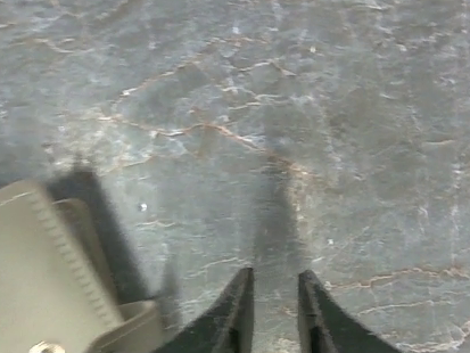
> Where is the card holder near (16, 284) left-right relative to the gripper fingers, and how far? Round it. Don't use digits.
three inches left
> whats the distance to the small metal snap from the gripper fingers
Round it. Don't use digits.
three inches
> How far away does the card holder near (16, 284) sit from the point where this was shot? Round it. Don't use digits.
five inches
